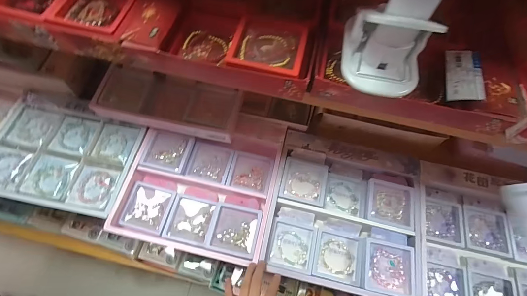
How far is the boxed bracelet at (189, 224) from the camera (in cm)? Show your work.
Endpoints: (197, 199), (182, 242)
Real size ~ 8.9 cm
Apparent size = sqrt((197 - 182)**2 + (242 - 199)**2) = 46 px
Focal length ~ 280 px
Distance from the camera = focal length * real size / apparent size = 280 * 8.9 / 46 = 54.2 cm
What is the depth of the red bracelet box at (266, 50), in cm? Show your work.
Endpoints: (232, 38), (305, 54)
Real size ~ 9.5 cm
Apparent size = sqrt((305 - 232)**2 + (54 - 38)**2) = 75 px
Distance from the camera = focal length * real size / apparent size = 280 * 9.5 / 75 = 35.5 cm
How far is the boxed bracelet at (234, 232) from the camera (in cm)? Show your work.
Endpoints: (240, 208), (229, 254)
Real size ~ 9.0 cm
Apparent size = sqrt((240 - 229)**2 + (254 - 208)**2) = 47 px
Distance from the camera = focal length * real size / apparent size = 280 * 9.0 / 47 = 53.6 cm
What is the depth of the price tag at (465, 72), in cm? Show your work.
Endpoints: (465, 50), (465, 100)
Real size ~ 6.2 cm
Apparent size = 100 - 50 = 50 px
Distance from the camera = focal length * real size / apparent size = 280 * 6.2 / 50 = 34.7 cm
